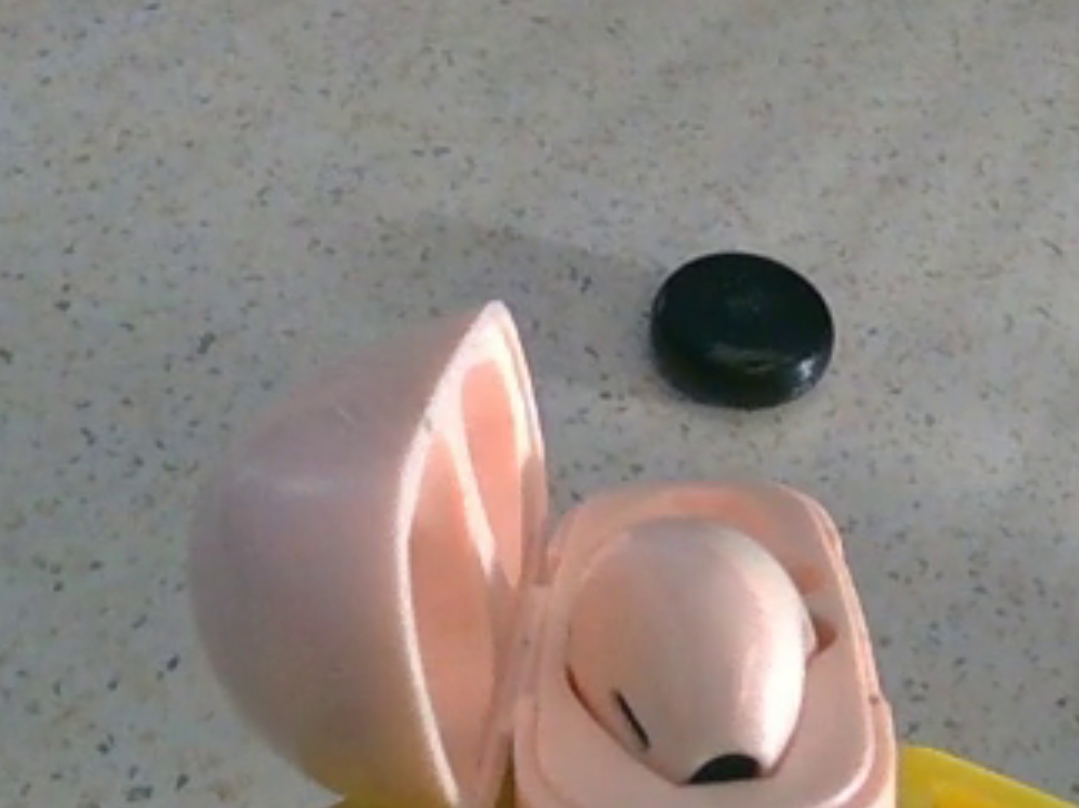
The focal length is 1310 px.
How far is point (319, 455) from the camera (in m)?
0.067
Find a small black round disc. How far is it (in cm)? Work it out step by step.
Location: (743, 332)
Endpoints: (649, 330), (833, 330)
Apparent size = 833 - 649 = 184 px
Actual size ~ 4.9 cm
Depth = focal length * actual size / apparent size = 1310 * 4.9 / 184 = 34.9 cm
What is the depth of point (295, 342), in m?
0.336
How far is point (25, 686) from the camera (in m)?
0.260
